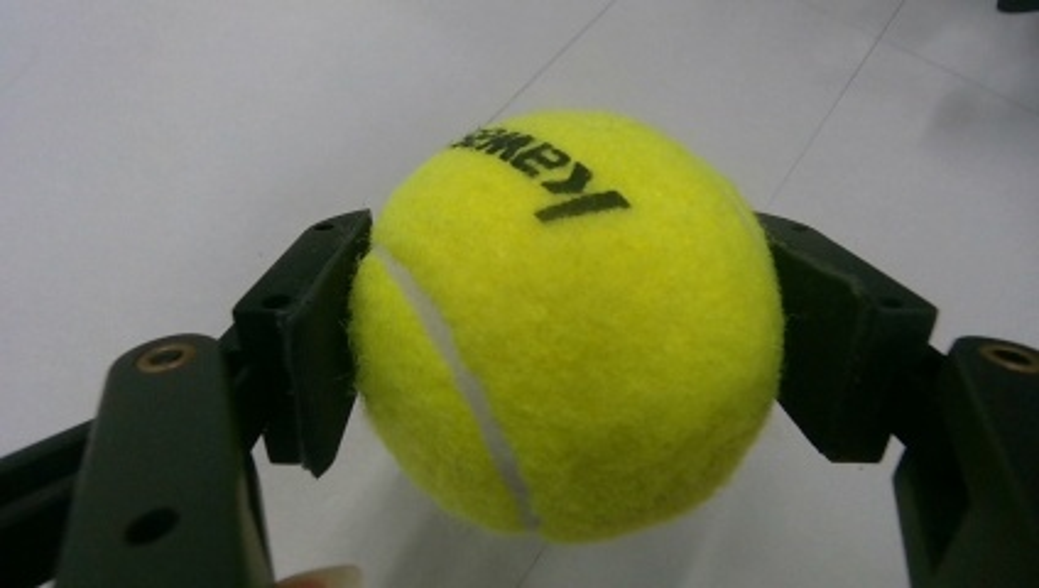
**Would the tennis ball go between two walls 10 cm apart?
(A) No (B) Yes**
B

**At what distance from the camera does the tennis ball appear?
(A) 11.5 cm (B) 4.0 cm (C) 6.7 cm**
C

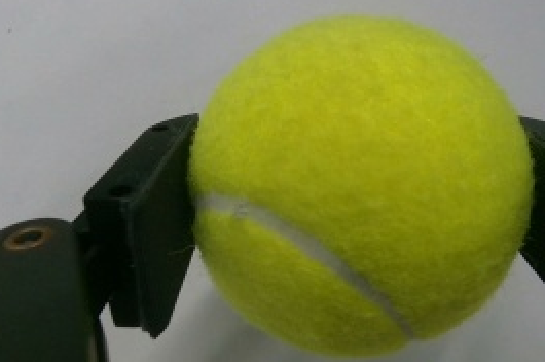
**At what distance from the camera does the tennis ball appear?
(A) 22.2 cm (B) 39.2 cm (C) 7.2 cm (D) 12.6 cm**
C

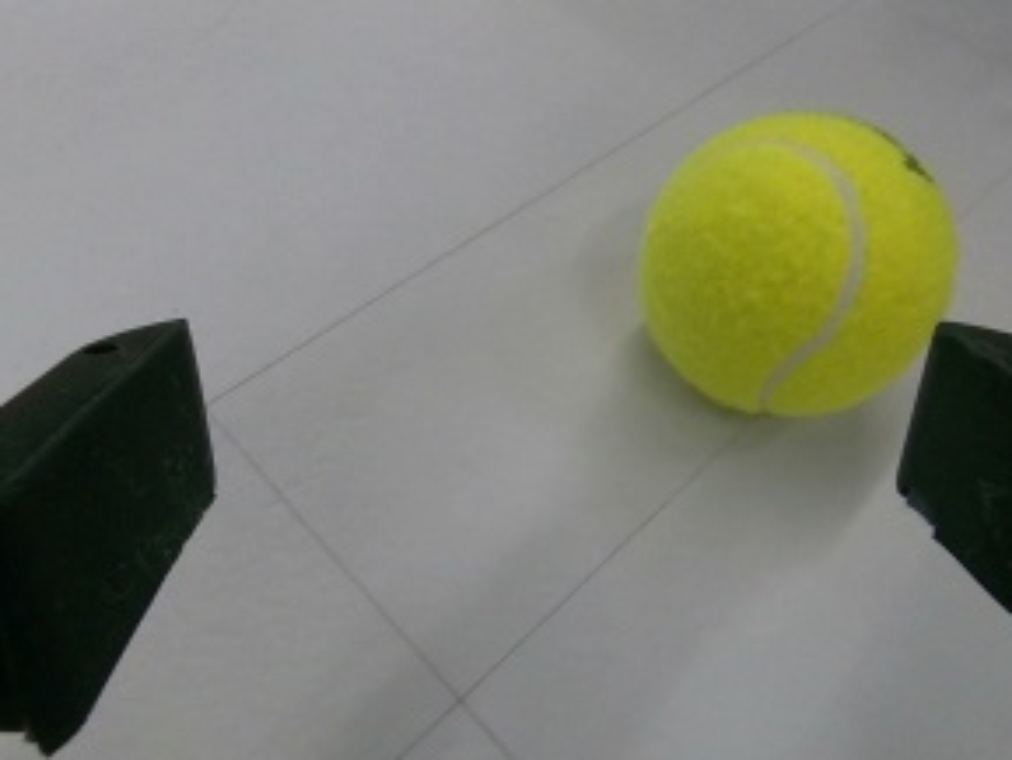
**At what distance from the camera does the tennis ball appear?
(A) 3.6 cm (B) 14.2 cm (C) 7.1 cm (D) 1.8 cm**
B

